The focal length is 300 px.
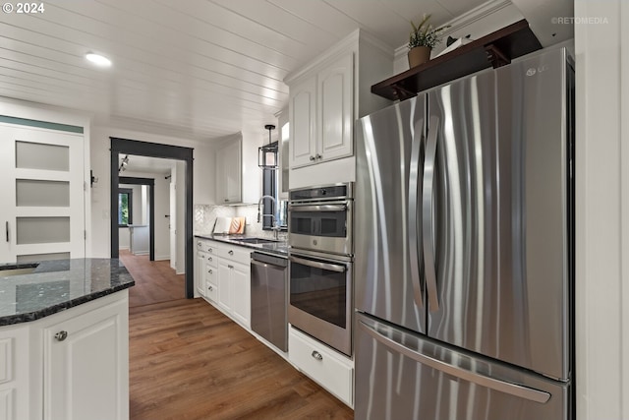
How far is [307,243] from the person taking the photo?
81.8 inches

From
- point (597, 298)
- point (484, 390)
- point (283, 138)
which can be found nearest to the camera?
point (597, 298)

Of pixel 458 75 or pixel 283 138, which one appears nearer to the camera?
pixel 458 75

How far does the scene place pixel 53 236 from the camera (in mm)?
3039

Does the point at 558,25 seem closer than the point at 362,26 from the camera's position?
Yes

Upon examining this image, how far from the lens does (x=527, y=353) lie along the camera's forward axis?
3.19ft

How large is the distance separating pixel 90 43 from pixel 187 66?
57 cm

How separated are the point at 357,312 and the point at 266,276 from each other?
3.83 ft

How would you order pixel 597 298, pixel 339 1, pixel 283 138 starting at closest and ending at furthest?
pixel 597 298, pixel 339 1, pixel 283 138

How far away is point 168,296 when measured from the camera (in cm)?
445

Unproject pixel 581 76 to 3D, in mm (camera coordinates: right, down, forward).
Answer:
(706, -354, 795)

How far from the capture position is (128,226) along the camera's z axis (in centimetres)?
935

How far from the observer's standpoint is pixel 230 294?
328cm

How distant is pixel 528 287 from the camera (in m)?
0.96

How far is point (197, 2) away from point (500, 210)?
1.71 metres

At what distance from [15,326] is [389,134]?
155 cm

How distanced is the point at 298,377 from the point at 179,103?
2721 mm

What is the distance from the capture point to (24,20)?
167 centimetres

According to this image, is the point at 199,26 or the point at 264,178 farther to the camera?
the point at 264,178

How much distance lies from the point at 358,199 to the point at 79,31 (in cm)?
192

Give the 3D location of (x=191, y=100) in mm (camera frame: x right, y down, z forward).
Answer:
(-1197, -1059, 2916)

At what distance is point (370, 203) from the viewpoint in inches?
60.0

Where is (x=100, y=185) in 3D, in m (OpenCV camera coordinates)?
(-2.66, -0.31, 3.73)
